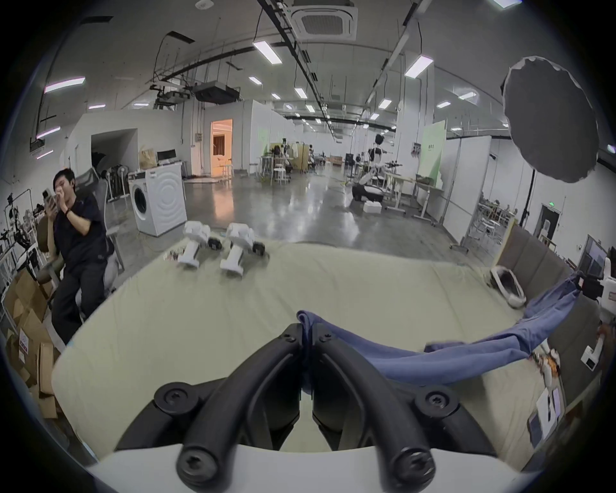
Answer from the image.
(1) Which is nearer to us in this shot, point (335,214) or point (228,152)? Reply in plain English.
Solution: Point (335,214).
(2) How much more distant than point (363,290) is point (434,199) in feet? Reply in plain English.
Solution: Roughly 8.8 ft farther from the camera.
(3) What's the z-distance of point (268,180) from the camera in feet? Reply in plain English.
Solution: Close to 17.6 ft.
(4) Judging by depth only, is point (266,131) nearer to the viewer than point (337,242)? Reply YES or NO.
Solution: NO.
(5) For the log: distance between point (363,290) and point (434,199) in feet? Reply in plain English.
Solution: My estimate is 12.9 ft.
